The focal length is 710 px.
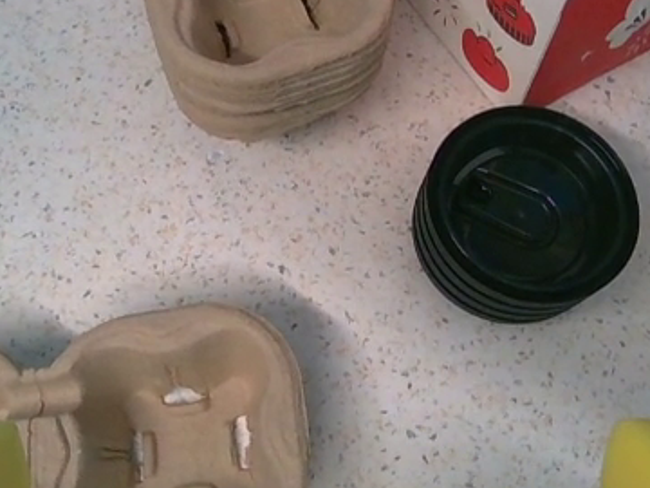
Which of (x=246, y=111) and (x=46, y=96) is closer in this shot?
(x=246, y=111)

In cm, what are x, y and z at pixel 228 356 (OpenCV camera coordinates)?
(-4.2, 4.9, 31.1)

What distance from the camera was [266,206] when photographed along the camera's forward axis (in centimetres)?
36.2

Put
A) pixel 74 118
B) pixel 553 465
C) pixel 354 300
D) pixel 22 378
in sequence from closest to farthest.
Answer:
pixel 22 378 → pixel 553 465 → pixel 354 300 → pixel 74 118

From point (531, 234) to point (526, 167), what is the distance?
0.110ft

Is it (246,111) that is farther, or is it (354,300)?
(354,300)

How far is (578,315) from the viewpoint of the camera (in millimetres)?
338

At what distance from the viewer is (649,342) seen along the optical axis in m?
0.33

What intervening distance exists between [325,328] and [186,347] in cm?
7.1

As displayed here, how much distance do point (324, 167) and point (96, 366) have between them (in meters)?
0.15

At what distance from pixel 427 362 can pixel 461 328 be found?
0.02 meters

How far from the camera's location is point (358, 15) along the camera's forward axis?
0.31 meters

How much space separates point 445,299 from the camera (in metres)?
0.34

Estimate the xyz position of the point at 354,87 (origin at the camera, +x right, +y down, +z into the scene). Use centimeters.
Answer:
(1.3, -7.1, 31.8)

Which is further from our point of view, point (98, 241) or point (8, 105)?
point (8, 105)

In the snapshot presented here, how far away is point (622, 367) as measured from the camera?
32.9cm

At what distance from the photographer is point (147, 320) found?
29.7 cm

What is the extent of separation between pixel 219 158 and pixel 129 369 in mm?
123

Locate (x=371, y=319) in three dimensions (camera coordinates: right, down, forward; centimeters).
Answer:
(2.2, 3.5, 34.0)

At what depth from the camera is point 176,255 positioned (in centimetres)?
35.4

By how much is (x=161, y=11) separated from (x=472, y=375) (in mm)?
211

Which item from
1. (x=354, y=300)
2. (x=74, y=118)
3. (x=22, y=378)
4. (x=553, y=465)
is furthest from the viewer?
(x=74, y=118)

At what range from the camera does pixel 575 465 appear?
1.031 ft
